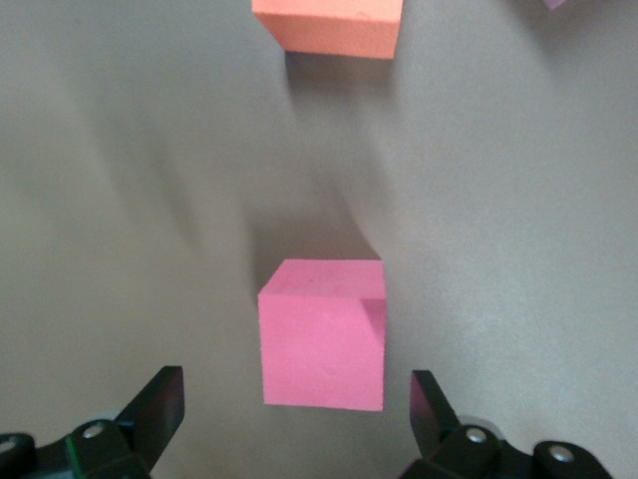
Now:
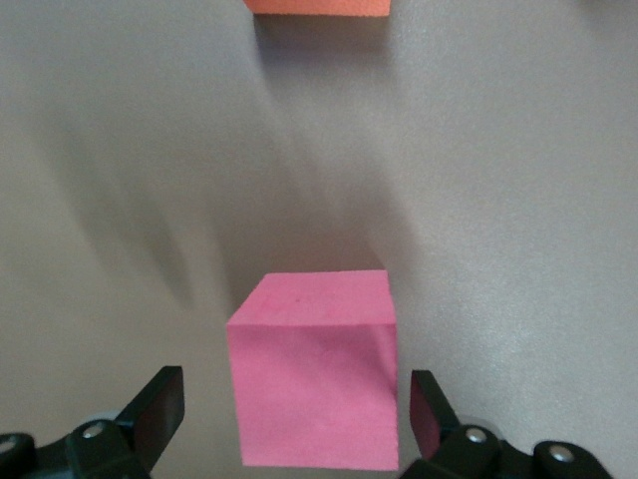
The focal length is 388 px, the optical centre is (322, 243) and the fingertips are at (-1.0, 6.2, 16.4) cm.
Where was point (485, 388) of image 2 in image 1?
[458, 360]
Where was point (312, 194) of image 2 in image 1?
[325, 196]
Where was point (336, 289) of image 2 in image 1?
[341, 274]
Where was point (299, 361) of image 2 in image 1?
[311, 326]
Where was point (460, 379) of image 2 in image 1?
[437, 352]
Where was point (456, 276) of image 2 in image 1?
[437, 268]
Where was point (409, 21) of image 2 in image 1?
[409, 63]
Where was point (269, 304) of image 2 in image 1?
[289, 282]
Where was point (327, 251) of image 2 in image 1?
[335, 243]
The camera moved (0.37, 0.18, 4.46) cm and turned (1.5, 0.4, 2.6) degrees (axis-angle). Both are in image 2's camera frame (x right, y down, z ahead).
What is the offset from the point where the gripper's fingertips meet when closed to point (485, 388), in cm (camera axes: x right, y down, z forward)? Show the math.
Same point in image 1: (458, 360)
Lens distortion: small
Corrected for the turn = (458, 360) rotated by (-1.5, -0.4, -2.6) degrees = (461, 365)
Parallax in x = 461 − 485 = -24 px
Pixels from centre = 461 − 322 = 139 px
Depth = (focal length × move right − pixels from centre × move ahead) ÷ parallax = (388 × 0.37 − 139 × 4.46) ÷ (-24) = (143.56 − 619.94) ÷ (-24) = -476.38 ÷ (-24) = 19.8 cm
Right of the camera = (x − centre x) × depth ÷ focal length = (485 − 322) × 19.8 ÷ 388 = 8.3 cm
Down from the camera = (y − centre y) × depth ÷ focal length = (388 − 243) × 19.8 ÷ 388 = 7.4 cm
Offset = (right, down, depth) − fingertips = (8.3, 7.4, 19.8) − (-1.0, 6.2, 16.4) = (9.3, 1.2, 3.4) cm
Between the fingers? no
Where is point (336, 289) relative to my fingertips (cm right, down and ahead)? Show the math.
Same point in image 1: (341, 274)
Lens distortion: small
Corrected for the turn = (341, 274) rotated by (-1.5, -0.4, -2.6) degrees = (340, 283)
Parallax in y = 283 − 289 = -6 px, too small to triangulate
Estimated depth ≈ 16.4 cm
Right of the camera = (x − centre x) × depth ÷ focal length = (336 − 322) × 16.4 ÷ 388 = 0.6 cm
Down from the camera = (y − centre y) × depth ÷ focal length = (289 − 243) × 16.4 ÷ 388 = 1.9 cm
Offset = (right, down, depth) − fingertips = (0.6, 1.9, 16.4) − (-1.0, 6.2, 16.4) = (1.6, -4.3, 0.0) cm
Between the fingers? no
